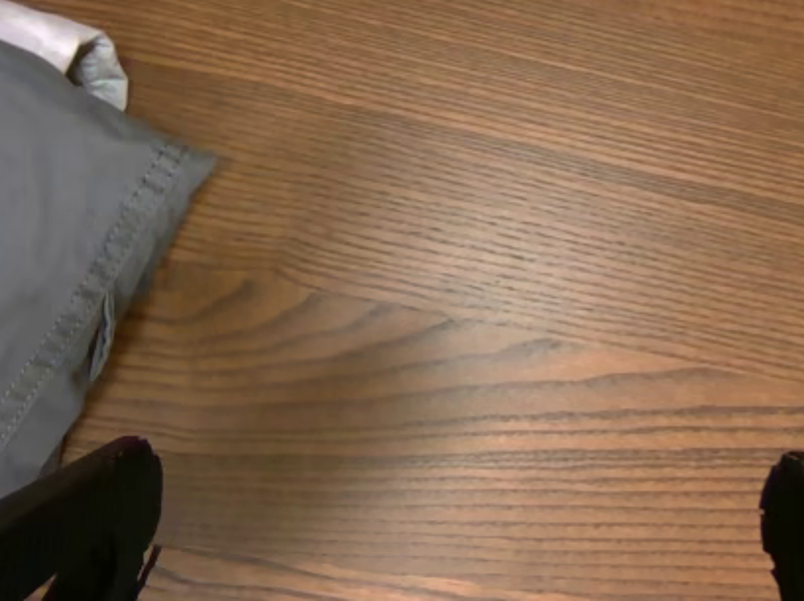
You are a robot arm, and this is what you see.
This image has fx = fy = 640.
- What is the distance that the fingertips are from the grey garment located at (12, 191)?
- 20.3 centimetres
